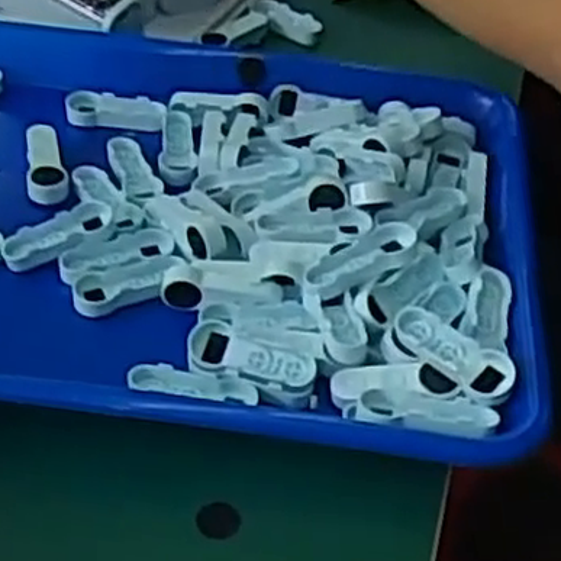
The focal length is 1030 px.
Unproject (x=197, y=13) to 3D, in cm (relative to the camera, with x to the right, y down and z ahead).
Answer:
(-4.9, -15.7, 62.1)

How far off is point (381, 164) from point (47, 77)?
0.595 feet

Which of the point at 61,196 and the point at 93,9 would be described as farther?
the point at 93,9

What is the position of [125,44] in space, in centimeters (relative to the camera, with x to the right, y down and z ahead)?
(-7.9, -12.0, 53.1)

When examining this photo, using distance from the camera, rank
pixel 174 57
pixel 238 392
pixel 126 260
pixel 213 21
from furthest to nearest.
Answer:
pixel 213 21 → pixel 174 57 → pixel 126 260 → pixel 238 392

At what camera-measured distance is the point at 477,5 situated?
0.464 metres

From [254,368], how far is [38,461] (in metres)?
0.092

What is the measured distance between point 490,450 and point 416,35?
1.160 ft

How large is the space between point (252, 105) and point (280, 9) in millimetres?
119

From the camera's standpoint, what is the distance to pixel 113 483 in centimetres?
38.7

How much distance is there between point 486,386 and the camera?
38.8 cm

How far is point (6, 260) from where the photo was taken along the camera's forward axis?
0.439 meters

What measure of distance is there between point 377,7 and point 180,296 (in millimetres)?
295

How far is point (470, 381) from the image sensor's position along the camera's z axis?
1.273 ft

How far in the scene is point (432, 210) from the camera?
47.0cm

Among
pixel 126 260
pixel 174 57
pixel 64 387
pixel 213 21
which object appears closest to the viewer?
pixel 64 387

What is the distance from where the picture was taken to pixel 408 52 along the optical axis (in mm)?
646

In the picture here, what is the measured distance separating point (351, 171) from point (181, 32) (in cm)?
18.9

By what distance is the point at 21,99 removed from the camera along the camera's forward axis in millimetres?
530

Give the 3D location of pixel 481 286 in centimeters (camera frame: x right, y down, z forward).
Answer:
(8.0, 0.3, 42.0)

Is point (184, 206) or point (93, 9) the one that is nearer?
point (184, 206)

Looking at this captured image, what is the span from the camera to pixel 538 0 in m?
0.455
